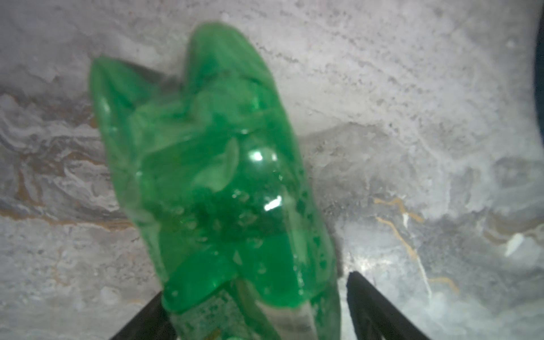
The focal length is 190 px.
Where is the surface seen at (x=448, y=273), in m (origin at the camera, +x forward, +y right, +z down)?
(0.102, 0.098, 0.049)

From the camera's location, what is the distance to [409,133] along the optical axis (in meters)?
0.092

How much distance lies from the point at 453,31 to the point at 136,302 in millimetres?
198

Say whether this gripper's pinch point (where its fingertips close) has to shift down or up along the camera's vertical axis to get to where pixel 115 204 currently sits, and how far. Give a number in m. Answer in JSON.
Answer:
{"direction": "up", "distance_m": 0.038}

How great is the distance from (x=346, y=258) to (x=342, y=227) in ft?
0.053

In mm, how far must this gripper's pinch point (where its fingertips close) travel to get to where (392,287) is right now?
69

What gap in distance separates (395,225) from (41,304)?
19.0cm

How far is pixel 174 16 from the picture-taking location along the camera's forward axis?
0.083m

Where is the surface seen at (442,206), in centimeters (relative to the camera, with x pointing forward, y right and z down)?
(9.7, 9.0, 1.5)

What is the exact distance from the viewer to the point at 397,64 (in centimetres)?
8.8

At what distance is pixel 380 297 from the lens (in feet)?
0.242

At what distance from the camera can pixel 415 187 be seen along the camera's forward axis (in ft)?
0.313

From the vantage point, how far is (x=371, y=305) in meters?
0.073

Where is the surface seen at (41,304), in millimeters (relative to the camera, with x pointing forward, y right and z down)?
(101, -120, 64)

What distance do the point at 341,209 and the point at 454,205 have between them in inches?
2.31

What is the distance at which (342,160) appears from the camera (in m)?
0.093

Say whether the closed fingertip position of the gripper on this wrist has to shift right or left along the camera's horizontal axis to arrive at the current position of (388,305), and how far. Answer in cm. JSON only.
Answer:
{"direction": "right", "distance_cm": 4.6}

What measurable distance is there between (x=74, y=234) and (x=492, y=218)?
0.214m

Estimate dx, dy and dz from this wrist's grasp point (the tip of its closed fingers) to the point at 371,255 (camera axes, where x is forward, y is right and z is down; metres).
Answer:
(0.005, 0.055, -0.012)

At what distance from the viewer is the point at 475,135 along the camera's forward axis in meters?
0.093

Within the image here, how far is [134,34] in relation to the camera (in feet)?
0.275

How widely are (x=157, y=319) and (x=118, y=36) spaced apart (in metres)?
0.110
